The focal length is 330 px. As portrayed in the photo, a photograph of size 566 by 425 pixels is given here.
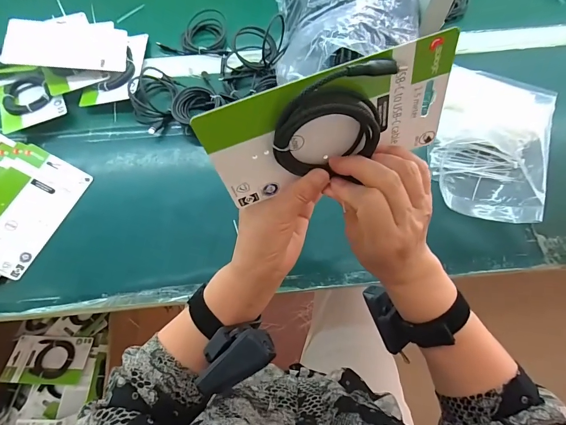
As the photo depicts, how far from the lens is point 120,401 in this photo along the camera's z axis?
296mm

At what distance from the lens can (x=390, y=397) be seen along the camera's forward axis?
1.522 ft

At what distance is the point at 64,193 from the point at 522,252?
0.678 m

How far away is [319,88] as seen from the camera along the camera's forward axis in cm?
20.4

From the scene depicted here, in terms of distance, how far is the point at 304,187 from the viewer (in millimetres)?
264

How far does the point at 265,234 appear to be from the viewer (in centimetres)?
27.3

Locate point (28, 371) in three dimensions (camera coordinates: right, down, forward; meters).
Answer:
(-0.567, 0.354, 0.728)

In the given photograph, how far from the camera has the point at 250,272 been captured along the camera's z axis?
0.284m

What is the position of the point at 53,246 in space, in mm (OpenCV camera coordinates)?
(-342, 51, 489)

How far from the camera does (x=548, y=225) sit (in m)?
0.610

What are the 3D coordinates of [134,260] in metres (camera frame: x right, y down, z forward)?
(-0.225, 0.073, 0.498)

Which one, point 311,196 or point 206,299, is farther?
point 206,299

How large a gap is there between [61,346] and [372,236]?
0.826m

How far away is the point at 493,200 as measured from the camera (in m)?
0.474

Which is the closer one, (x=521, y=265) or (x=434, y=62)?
(x=434, y=62)

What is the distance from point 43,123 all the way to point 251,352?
1.788 ft

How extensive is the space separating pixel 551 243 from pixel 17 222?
30.36 inches

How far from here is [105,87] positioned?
1.877 feet

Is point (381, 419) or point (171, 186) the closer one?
point (381, 419)

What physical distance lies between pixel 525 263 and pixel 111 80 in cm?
71.8

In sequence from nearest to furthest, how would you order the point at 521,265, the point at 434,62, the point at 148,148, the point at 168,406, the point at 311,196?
the point at 434,62 → the point at 311,196 → the point at 168,406 → the point at 521,265 → the point at 148,148

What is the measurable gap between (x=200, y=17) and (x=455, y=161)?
1.784 feet

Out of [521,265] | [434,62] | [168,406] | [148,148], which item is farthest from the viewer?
[148,148]
